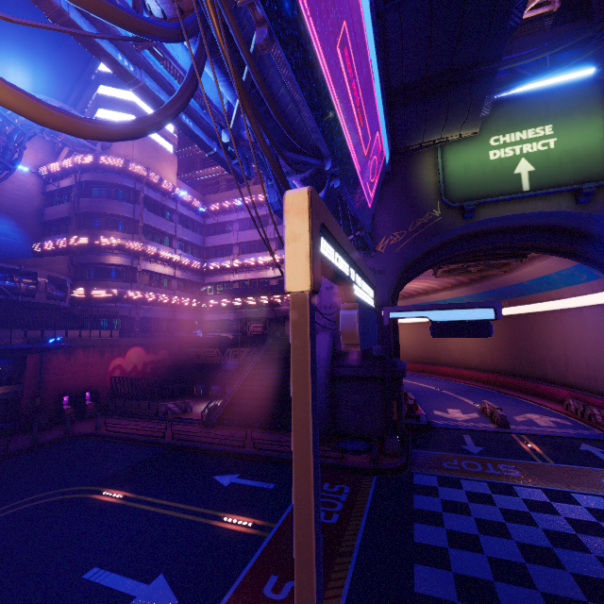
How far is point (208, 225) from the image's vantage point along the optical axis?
39219 mm

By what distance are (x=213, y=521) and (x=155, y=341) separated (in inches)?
927

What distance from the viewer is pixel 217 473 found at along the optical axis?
13.6 metres

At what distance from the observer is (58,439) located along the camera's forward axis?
1842cm

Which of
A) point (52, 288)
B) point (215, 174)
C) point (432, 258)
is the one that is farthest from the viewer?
point (215, 174)

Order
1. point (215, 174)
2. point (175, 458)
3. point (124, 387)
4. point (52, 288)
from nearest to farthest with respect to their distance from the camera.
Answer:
point (175, 458) → point (52, 288) → point (124, 387) → point (215, 174)

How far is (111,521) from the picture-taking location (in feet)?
33.2

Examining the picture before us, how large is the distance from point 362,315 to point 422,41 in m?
10.8

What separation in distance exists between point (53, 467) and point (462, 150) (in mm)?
26484

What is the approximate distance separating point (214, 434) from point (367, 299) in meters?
16.0

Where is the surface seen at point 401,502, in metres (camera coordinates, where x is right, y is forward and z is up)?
(3.59, 10.88, -7.22)

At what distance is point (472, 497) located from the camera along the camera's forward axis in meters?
11.1

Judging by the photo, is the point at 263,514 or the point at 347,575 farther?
the point at 263,514

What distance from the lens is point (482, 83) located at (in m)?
12.0

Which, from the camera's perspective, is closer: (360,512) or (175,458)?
(360,512)

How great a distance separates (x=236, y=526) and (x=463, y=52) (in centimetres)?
1790

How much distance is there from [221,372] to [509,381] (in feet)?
97.3

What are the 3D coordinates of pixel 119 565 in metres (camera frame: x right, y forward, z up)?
(-4.92, 8.13, -7.10)

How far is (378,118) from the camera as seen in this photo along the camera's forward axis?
11492mm

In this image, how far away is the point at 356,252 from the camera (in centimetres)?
501

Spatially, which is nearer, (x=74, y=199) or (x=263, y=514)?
(x=263, y=514)

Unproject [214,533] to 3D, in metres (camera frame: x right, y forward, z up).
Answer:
(-2.71, 9.38, -7.20)

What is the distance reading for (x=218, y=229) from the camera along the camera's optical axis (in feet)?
129
